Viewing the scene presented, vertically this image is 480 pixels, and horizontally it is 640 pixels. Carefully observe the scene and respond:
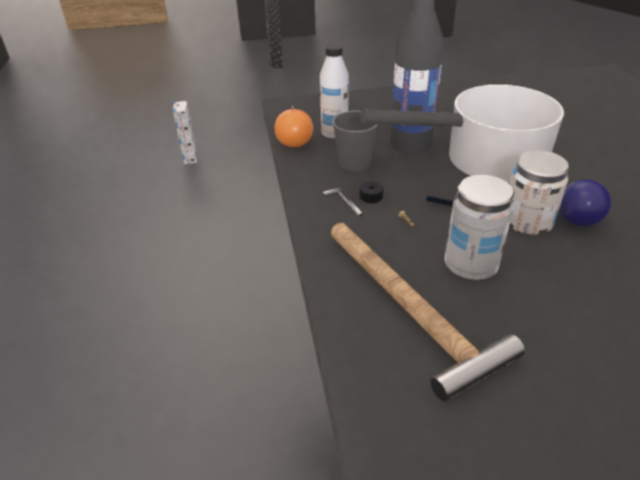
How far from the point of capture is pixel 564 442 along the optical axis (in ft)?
1.718

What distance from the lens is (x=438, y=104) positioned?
3.622 feet

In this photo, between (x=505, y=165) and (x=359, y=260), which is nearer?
(x=359, y=260)

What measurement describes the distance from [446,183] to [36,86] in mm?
2700

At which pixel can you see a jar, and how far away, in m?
[537,191], 0.720 m

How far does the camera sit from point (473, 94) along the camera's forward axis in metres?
0.941

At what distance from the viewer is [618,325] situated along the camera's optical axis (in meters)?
0.636

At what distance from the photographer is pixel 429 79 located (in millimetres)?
873

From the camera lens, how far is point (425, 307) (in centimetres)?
63.2

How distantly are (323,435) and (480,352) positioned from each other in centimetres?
75.7

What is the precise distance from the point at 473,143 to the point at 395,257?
0.843ft

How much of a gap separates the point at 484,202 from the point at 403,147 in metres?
0.352

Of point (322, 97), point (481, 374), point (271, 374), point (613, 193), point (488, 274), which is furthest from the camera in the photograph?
point (271, 374)

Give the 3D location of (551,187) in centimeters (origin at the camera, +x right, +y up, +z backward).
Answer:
(30.8, 7.0, -71.5)

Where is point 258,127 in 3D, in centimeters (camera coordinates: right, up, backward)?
(-27.7, 50.7, -242.4)

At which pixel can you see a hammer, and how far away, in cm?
(434, 324), 61.4 cm

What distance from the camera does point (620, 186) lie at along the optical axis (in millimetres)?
859

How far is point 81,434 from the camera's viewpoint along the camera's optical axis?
125.9 centimetres

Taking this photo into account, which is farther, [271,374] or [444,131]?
[271,374]
